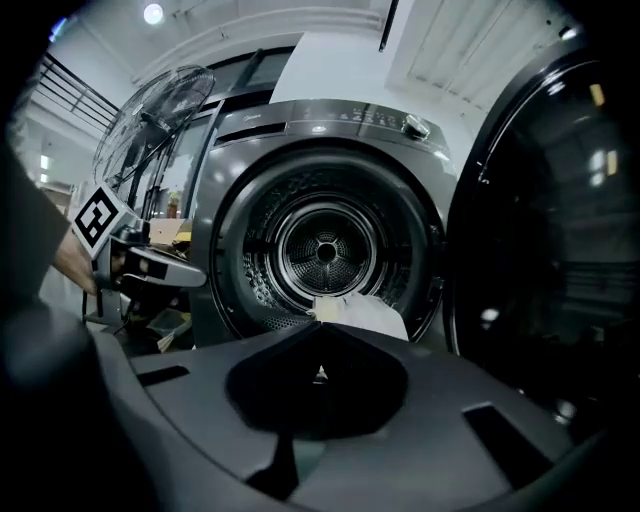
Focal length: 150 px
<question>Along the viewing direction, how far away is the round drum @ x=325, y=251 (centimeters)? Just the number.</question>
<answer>75.5</answer>
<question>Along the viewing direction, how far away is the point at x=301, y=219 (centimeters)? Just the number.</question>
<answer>75.2</answer>
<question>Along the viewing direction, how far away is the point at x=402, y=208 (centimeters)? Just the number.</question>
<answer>29.1</answer>
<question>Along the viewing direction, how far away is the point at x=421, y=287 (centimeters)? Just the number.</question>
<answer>27.4</answer>
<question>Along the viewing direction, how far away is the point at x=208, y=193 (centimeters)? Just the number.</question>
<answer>26.7</answer>
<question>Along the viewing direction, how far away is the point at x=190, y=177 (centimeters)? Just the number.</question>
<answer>134.2</answer>
